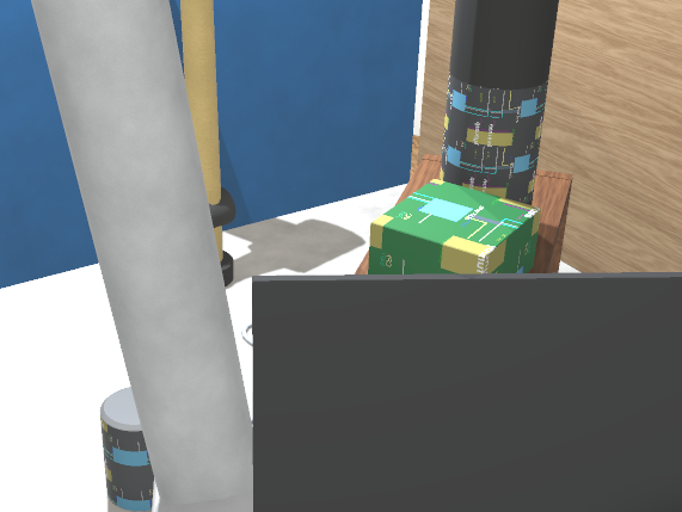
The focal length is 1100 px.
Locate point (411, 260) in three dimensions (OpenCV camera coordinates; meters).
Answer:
(0.059, 0.004, 0.923)

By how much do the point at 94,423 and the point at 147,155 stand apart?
631mm

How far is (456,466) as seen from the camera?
67.2 centimetres

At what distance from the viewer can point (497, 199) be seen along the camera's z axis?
0.979m

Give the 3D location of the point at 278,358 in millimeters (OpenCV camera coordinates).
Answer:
(-35, 59, 625)

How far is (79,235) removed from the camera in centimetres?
159.1

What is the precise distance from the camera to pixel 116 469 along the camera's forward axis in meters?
1.081

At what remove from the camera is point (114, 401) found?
3.563 feet

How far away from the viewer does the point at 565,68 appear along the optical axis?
1.522 metres

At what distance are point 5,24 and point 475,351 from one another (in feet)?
3.236

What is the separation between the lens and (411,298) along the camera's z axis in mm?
613

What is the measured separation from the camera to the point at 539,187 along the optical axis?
1151 millimetres

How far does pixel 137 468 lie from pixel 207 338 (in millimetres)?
373
